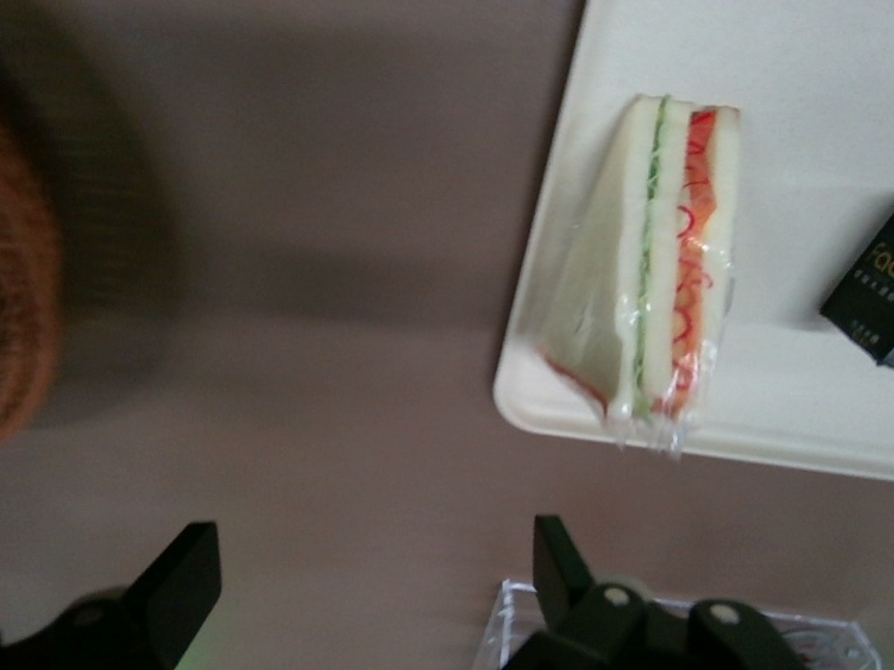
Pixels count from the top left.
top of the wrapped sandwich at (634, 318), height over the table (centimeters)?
10.3 centimetres
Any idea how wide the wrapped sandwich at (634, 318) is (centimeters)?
7.2 centimetres
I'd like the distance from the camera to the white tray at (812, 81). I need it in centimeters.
24.5 centimetres
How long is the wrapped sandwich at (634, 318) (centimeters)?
15.4 centimetres
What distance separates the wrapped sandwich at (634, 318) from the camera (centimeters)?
22.0 centimetres
